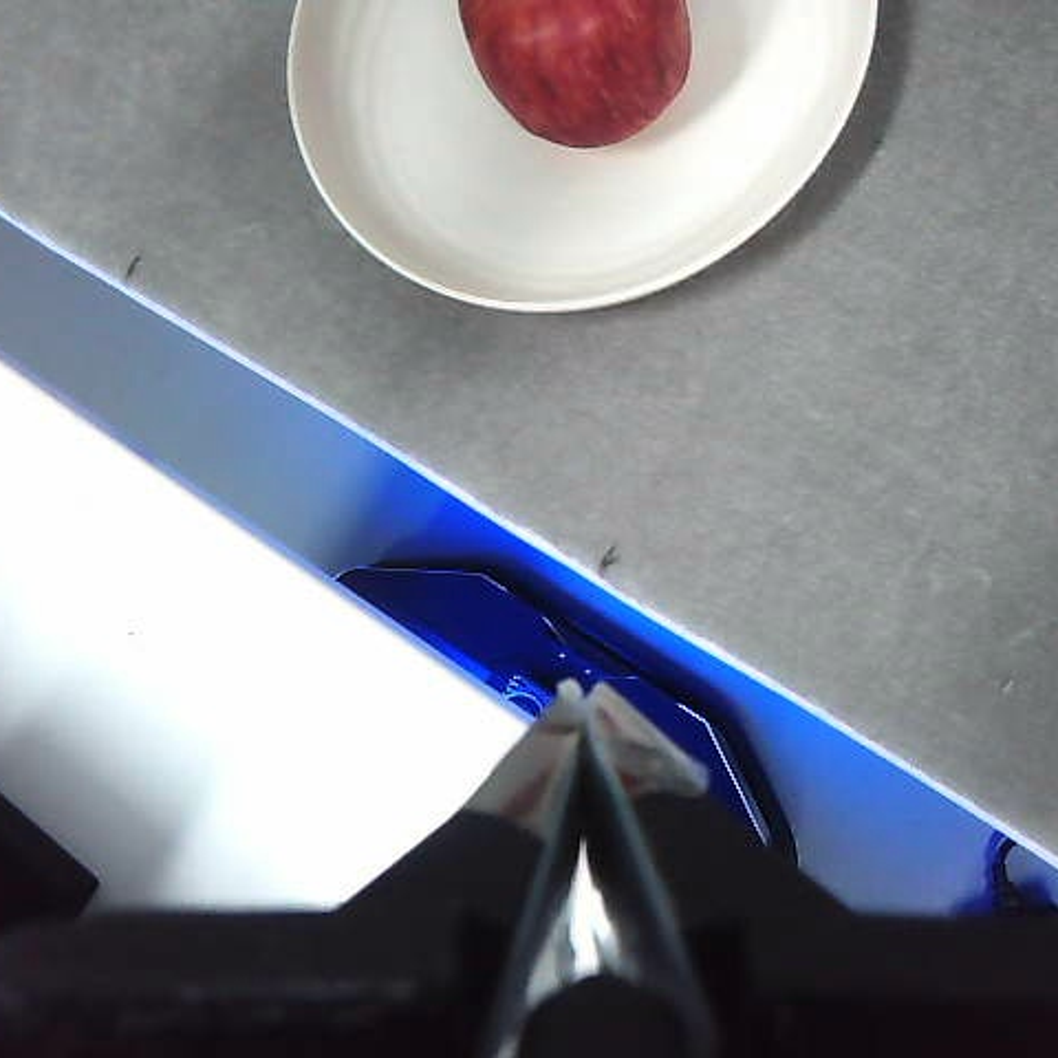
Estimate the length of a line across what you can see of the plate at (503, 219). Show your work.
Actual span ≈ 18.3 cm
Opposite edges: (305, 155), (823, 155)
Span in the image = 823 − 305 = 518 px
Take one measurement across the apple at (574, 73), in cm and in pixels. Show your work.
Actual span ≈ 6.5 cm
Opposite edges: (481, 73), (686, 73)
Span in the image = 686 − 481 = 205 px
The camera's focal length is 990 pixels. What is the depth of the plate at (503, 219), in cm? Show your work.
Distance = focal length × actual span ÷ span in the image = 990 × 18.3 ÷ 518 = 35.0 cm
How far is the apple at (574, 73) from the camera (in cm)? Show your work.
Distance = focal length × actual span ÷ span in the image = 990 × 6.5 ÷ 205 = 31.4 cm
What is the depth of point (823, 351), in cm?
32.8
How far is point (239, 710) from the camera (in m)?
0.353
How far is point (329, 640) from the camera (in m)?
0.351
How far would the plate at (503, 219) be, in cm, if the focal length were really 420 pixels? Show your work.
Distance = focal length × actual span ÷ span in the image = 420 × 18.3 ÷ 518 = 14.8 cm
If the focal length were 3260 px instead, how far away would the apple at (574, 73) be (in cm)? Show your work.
Distance = focal length × actual span ÷ span in the image = 3260 × 6.5 ÷ 205 = 103.4 cm
